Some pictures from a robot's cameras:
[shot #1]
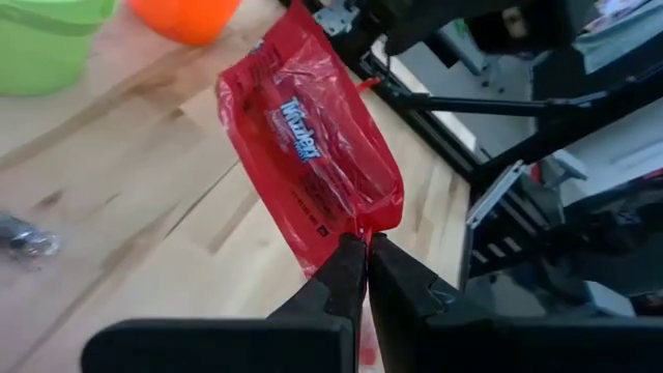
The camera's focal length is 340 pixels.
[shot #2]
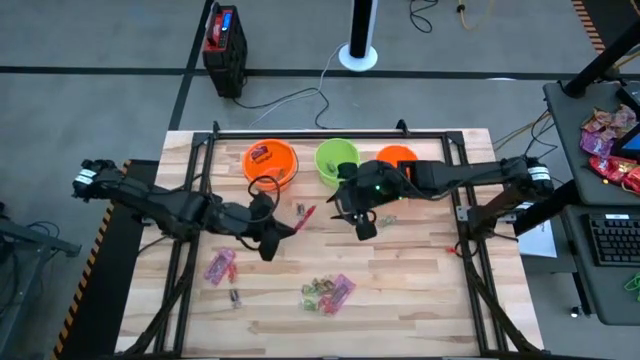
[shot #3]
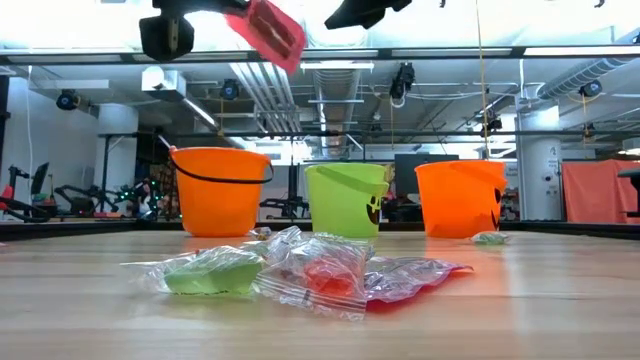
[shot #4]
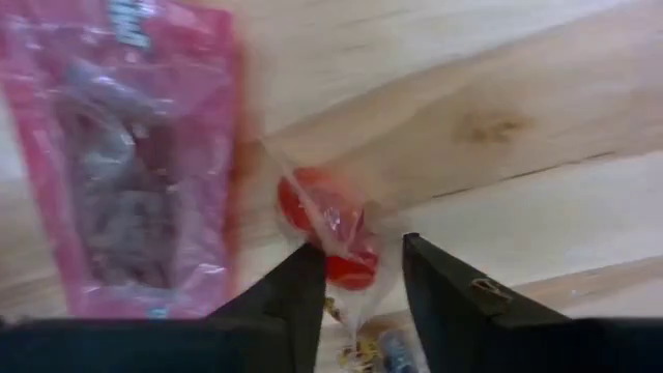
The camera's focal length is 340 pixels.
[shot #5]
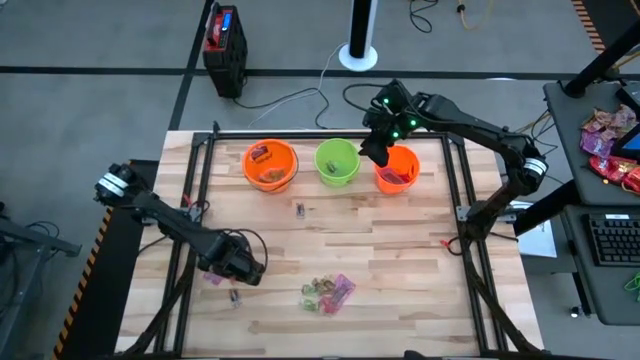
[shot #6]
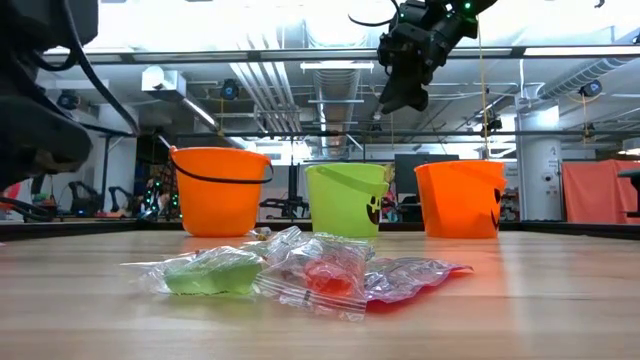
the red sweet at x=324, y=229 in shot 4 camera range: 0.10 m
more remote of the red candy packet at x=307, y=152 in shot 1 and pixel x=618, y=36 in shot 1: pixel x=618, y=36 in shot 1
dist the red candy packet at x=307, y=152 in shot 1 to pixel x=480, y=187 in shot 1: 0.64 m
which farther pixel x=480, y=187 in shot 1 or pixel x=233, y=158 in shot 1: pixel x=480, y=187 in shot 1
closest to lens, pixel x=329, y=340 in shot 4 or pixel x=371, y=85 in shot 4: pixel x=371, y=85 in shot 4
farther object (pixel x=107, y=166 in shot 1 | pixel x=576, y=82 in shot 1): pixel x=576, y=82 in shot 1
